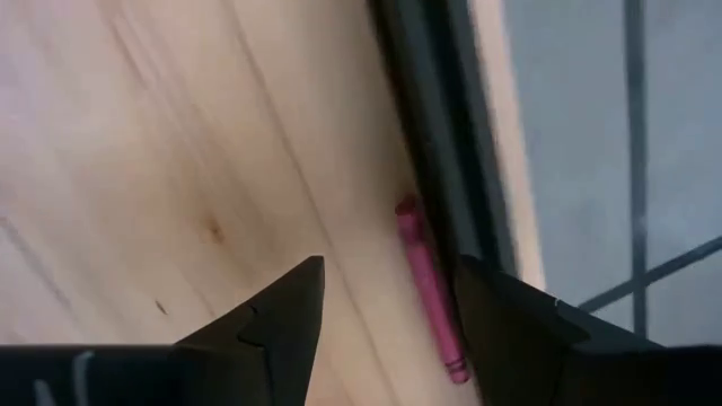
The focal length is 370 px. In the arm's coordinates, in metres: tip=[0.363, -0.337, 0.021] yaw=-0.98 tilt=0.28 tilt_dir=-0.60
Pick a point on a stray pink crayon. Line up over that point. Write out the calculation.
Stray pink crayon: at (430, 282)
Where the gripper would land: (376, 248)
Error right in the picture ≈ 0.016 m
Error up in the picture ≈ -0.009 m
Picture right, in the arm's axes = (cos(yaw), sin(yaw)) = (cos(-0.98), sin(-0.98)) = (0.557, -0.830)
Picture up, in the arm's axes = (-sin(yaw), cos(yaw)) = (0.830, 0.557)
Move = error right × picture right + error up × picture up = 0.016 × (0.557, -0.830) + (-0.009) × (0.830, 0.557) = (0.001, -0.018) m
Goal = tip + move = (0.363, -0.337) + (0.001, -0.018) = (0.364, -0.355) m
Distance to move = √(0.001² + (-0.018)²) = 0.018 m
Already lined up (within 0.02 m)? 0.018 < 0.02, so yes
